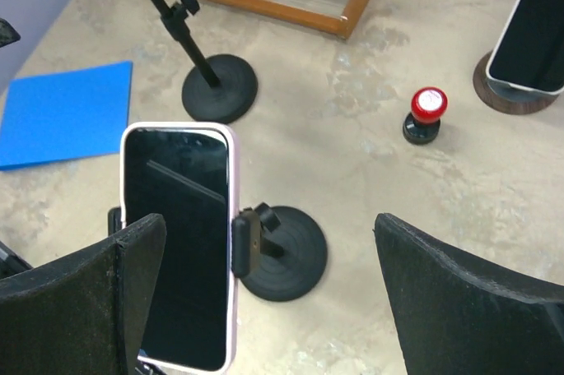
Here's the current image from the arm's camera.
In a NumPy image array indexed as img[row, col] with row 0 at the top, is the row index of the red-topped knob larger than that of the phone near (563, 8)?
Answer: yes
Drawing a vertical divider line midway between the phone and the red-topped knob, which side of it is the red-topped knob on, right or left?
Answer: left
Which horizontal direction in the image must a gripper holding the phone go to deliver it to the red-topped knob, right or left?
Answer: left
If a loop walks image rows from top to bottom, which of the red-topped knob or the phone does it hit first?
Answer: the phone
